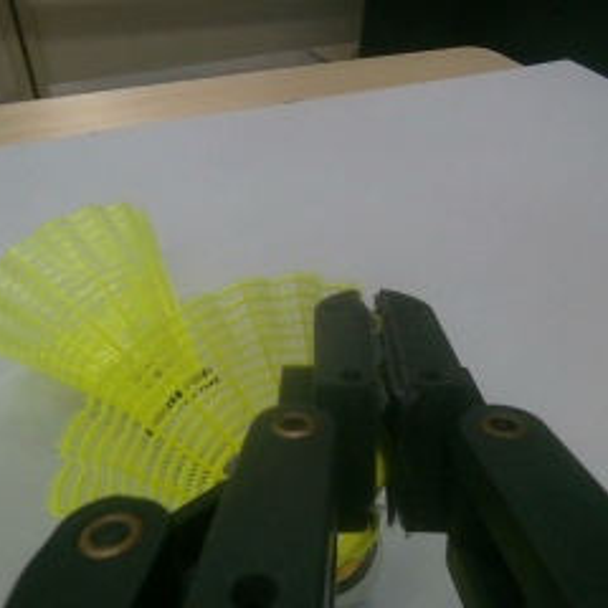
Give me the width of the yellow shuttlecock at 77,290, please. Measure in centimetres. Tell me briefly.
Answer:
Approximately 5.8 cm.
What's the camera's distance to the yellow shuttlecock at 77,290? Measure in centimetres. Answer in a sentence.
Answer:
The camera is 15.5 cm from the yellow shuttlecock at 77,290.
